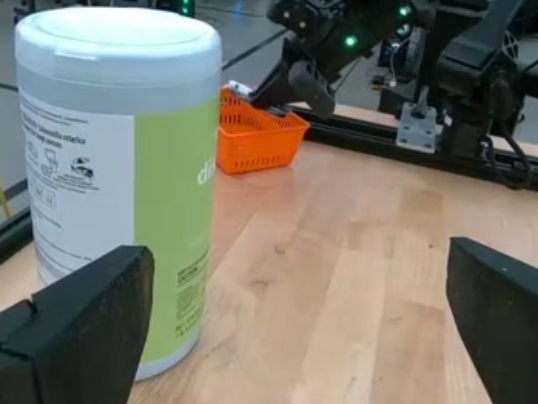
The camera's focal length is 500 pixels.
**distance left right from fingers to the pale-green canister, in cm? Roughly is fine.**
8 centimeters left.

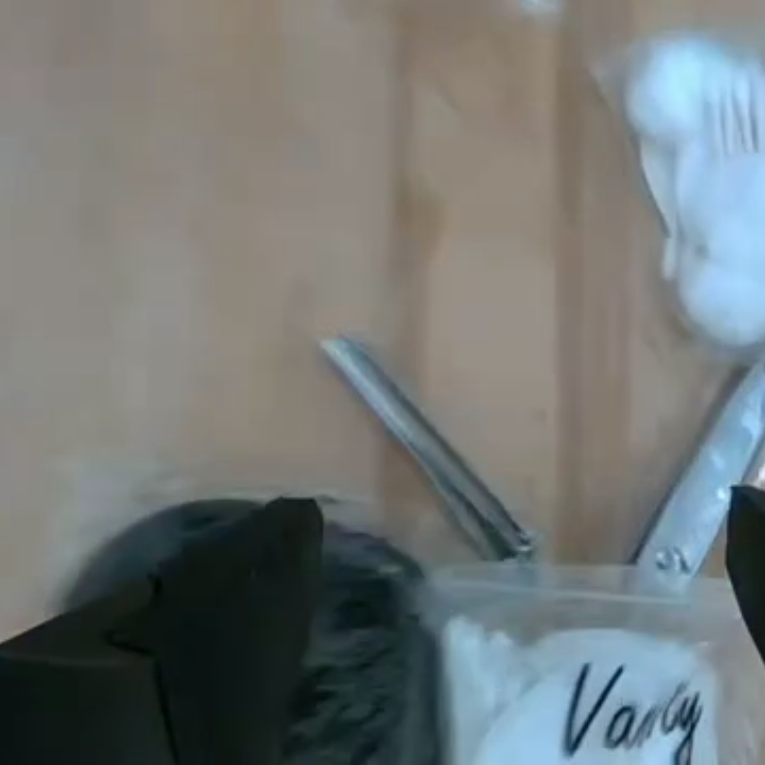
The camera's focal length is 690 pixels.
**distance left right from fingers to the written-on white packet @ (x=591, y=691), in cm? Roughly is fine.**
2 centimeters right.

